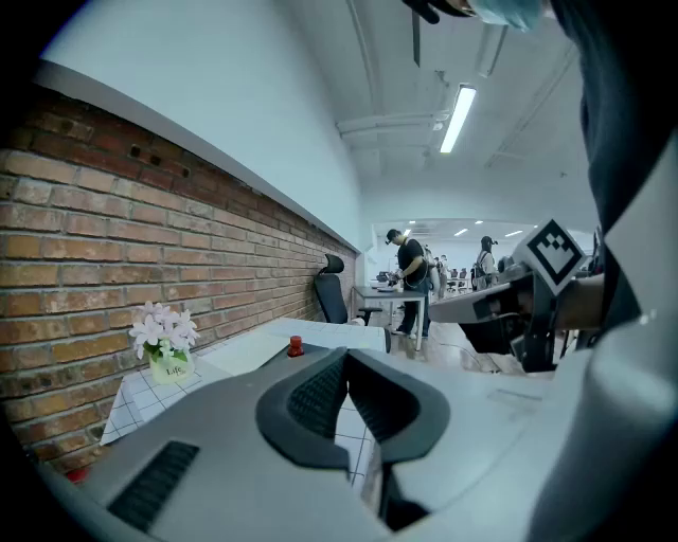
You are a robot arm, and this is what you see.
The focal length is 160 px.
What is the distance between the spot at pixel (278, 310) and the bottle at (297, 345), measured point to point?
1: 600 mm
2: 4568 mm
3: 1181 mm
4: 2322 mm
1
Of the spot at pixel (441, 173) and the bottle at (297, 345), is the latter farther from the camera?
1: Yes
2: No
2
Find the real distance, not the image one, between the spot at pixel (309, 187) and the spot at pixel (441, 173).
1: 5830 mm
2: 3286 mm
2
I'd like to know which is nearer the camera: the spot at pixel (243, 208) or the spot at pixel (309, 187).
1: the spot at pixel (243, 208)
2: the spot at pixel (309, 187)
1
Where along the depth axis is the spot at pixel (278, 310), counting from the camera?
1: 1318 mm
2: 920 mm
2
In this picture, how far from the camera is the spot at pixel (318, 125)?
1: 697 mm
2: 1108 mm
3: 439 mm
2
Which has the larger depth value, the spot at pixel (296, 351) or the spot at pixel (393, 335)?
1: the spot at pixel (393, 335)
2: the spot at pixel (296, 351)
1
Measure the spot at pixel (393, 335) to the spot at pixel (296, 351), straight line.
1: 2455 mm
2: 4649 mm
1
